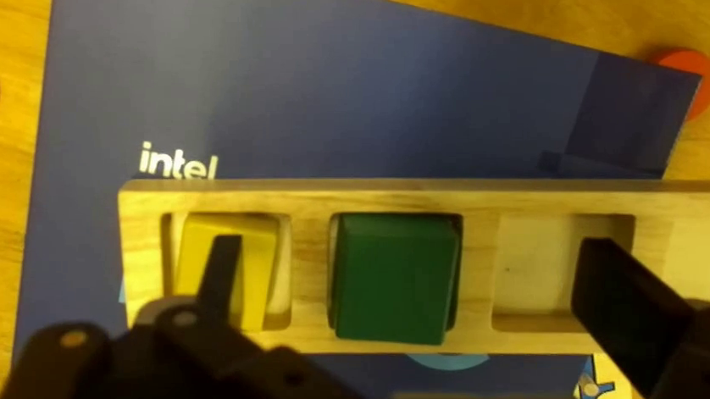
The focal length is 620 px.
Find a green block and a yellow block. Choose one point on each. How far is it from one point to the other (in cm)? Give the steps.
Green block: pixel (396, 279), depth ≈ 17.6 cm
Yellow block: pixel (262, 250), depth ≈ 18.2 cm
Difference in the image plane ≈ 3.9 cm
Depth difference = 18.2 − 17.6 = 0.6 cm
Distance = √(difference in the image plane² + depth difference²) = √(3.9² + 0.6²) = 3.9 cm
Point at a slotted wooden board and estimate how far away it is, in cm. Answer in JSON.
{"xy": [310, 267], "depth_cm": 18.9}
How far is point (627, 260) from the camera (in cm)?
14.0
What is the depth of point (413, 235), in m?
0.174
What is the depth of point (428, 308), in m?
0.178
